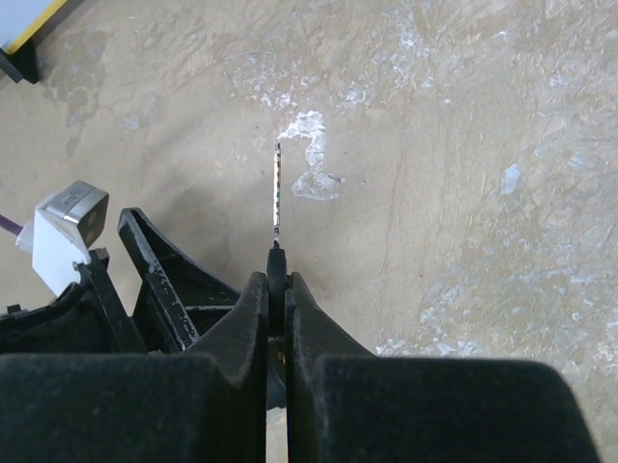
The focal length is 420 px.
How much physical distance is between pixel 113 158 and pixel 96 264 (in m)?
0.148

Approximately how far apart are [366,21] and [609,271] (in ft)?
0.618

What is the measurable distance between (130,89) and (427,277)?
0.890 ft

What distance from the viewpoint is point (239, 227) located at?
300 millimetres

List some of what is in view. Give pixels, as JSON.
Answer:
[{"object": "key", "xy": [276, 193]}]

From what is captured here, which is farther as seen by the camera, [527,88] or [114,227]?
[114,227]

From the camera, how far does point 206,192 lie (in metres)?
0.311

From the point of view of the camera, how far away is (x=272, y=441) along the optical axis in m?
0.299

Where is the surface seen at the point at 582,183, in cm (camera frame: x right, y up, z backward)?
(13.5, 2.4, -21.6)

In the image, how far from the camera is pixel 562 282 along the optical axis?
0.223 metres

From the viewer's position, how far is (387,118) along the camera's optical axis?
0.252 m

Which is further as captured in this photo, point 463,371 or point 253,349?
point 253,349

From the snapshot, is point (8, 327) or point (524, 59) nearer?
point (8, 327)

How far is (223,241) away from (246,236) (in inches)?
0.82

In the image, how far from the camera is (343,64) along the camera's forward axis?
26.1 cm

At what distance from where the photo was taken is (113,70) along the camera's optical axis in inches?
13.41

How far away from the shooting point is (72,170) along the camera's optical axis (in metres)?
0.371

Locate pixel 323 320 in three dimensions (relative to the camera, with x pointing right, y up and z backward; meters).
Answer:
(0.003, -0.021, -0.100)
